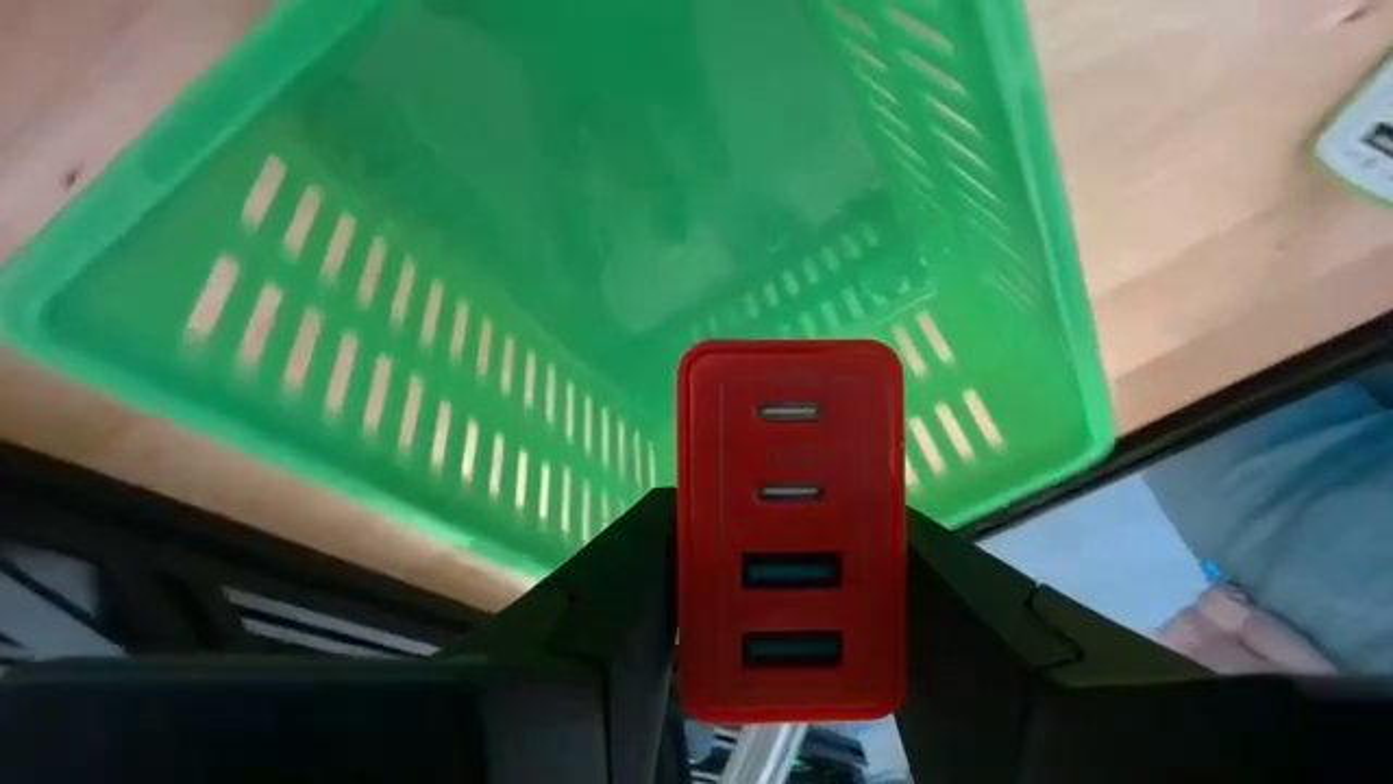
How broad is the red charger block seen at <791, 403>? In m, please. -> In reality, the red charger block seen at <791, 403> is 0.026 metres wide.
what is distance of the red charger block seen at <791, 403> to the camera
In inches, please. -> The estimated depth of the red charger block seen at <791, 403> from the camera is 3.3 inches.
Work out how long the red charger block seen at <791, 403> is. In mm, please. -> Measured end to end, the red charger block seen at <791, 403> is approximately 44 millimetres.
